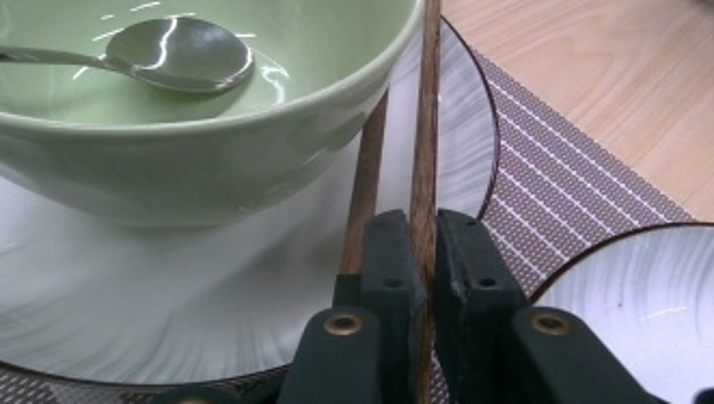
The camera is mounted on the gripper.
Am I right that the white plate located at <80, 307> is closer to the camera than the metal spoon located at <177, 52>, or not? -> Yes
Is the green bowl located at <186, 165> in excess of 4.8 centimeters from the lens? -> Yes
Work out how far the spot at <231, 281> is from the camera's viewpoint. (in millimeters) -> 143
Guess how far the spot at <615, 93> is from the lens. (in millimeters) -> 226
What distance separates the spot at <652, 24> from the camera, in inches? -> 10.7
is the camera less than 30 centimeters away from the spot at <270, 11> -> Yes
